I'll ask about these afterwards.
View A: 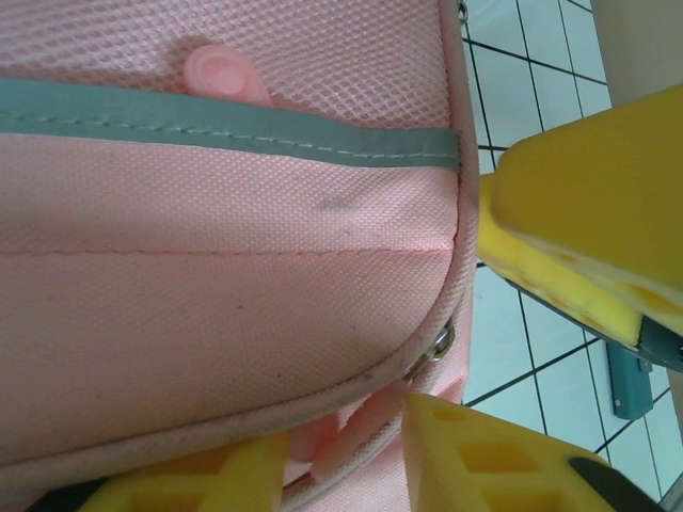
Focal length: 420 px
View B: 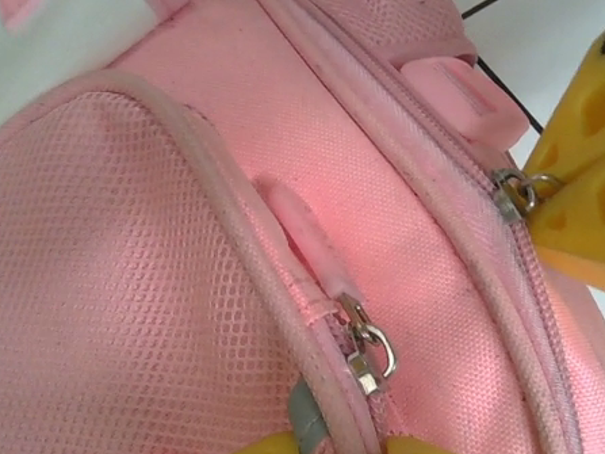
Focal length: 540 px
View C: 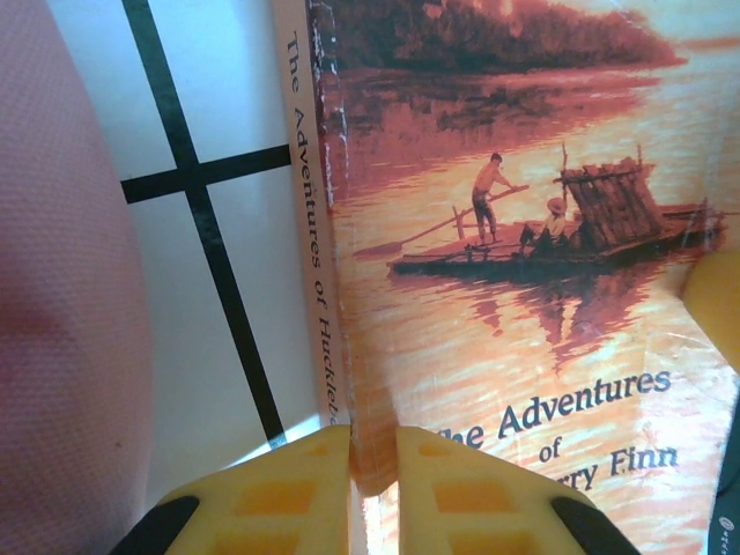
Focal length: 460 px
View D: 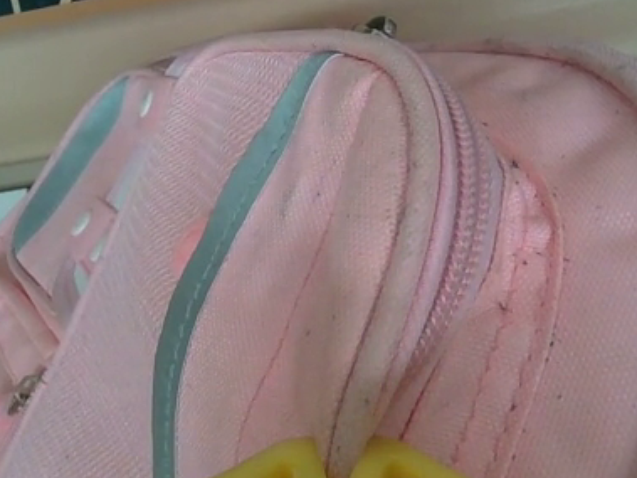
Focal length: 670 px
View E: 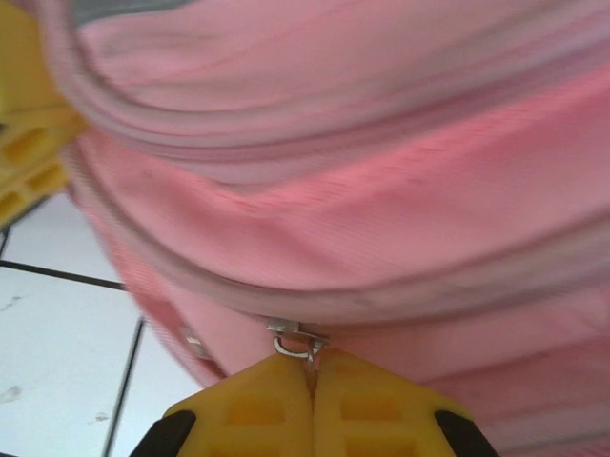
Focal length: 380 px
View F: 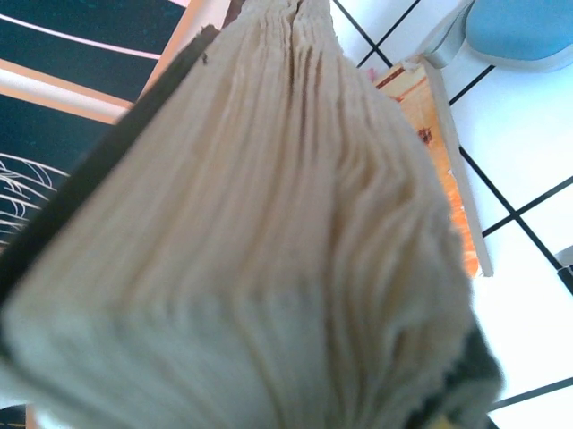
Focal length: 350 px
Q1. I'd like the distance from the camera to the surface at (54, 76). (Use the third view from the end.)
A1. Maybe 43.8 cm.

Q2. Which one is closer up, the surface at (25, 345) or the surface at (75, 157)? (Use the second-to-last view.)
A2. The surface at (75, 157), it seems.

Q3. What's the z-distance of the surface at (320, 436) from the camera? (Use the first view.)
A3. The camera is 8.7 cm from the surface at (320, 436).

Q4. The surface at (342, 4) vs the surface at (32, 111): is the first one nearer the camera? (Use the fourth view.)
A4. Yes

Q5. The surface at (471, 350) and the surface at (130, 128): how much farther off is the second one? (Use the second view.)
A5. 2.5 cm, approximately.

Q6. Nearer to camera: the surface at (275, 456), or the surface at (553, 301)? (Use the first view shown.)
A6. The surface at (275, 456) is closer to the camera.

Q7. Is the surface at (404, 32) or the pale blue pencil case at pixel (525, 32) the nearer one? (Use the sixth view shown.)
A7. Pretty sure it's the pale blue pencil case at pixel (525, 32).

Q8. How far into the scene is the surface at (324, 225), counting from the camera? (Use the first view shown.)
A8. It's roughly 9.9 cm from the lens.

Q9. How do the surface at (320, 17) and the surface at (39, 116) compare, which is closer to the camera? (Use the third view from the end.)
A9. The surface at (320, 17) is the nearer one.

